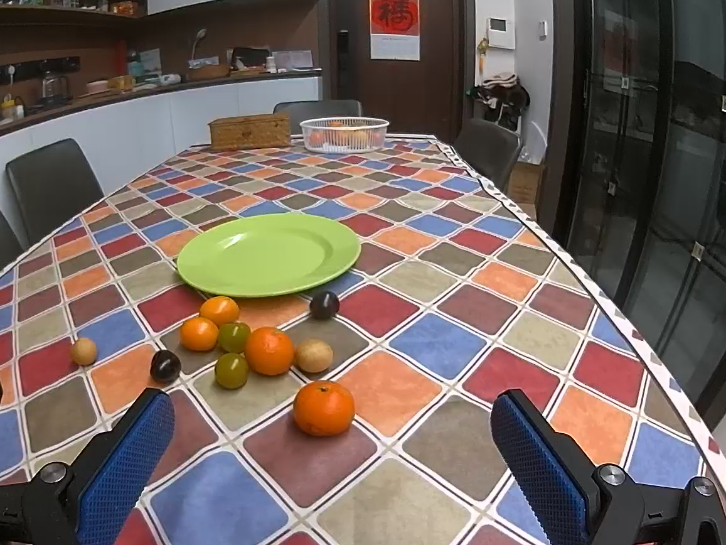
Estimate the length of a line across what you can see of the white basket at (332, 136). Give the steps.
Physical size ≈ 23.5 cm
Edge pixels: (302, 134), (385, 134)
Size in pixels = 385 - 302 = 83 px
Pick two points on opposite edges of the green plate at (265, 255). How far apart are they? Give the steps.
Physical size ≈ 21.7 cm
Edge pixels: (177, 263), (360, 247)
Size in pixels = √((360 - 177)² + (263 - 247)²) = 184 px
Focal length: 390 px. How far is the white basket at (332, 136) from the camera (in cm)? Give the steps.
Distance from the camera = focal length · physical size / size in pixels = 390 · 23.5 / 83 = 110.4 cm
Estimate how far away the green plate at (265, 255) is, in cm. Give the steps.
Distance from the camera = focal length · physical size / size in pixels = 390 · 21.7 / 184 = 46.0 cm
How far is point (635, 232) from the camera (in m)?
1.201
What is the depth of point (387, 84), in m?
2.360
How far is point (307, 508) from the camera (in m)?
0.196
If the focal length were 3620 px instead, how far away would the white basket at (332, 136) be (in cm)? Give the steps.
Distance from the camera = focal length · physical size / size in pixels = 3620 · 23.5 / 83 = 1024.9 cm
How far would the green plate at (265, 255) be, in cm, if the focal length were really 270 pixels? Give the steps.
Distance from the camera = focal length · physical size / size in pixels = 270 · 21.7 / 184 = 31.8 cm
